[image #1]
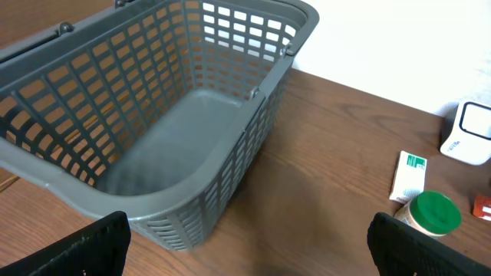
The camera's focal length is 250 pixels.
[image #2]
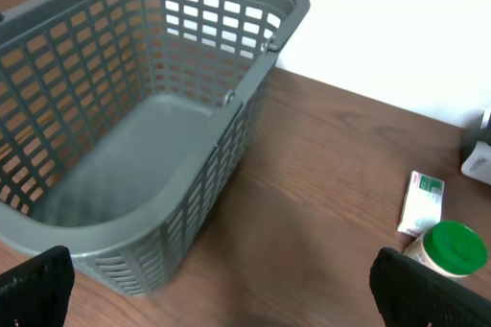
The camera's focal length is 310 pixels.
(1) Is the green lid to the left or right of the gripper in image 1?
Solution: Right
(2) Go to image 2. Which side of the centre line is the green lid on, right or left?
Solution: Right
